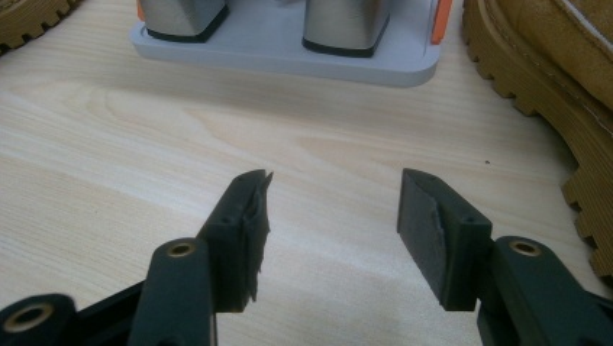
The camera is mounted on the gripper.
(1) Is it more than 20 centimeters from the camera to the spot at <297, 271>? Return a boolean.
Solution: False
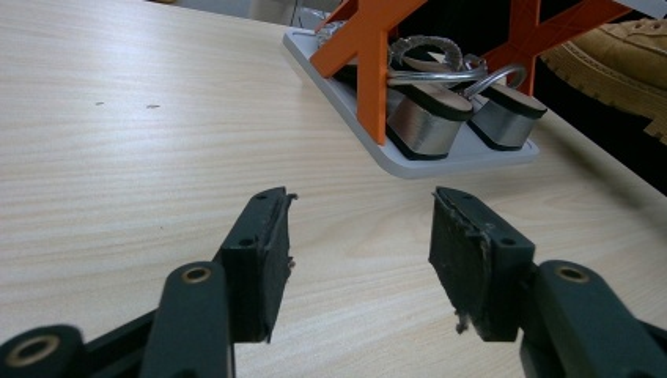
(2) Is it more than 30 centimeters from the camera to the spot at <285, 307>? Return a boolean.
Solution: False
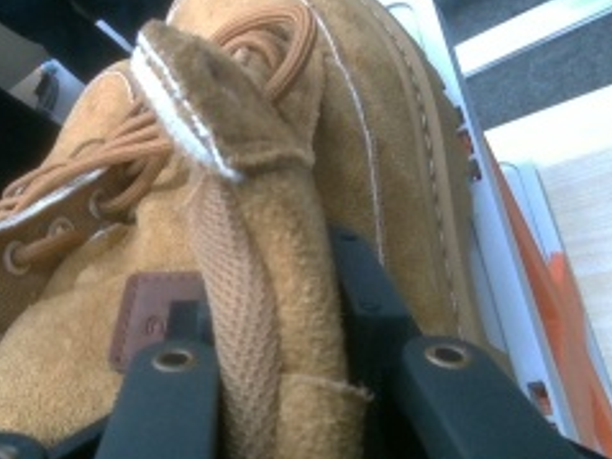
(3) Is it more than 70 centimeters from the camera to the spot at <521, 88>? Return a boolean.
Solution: True
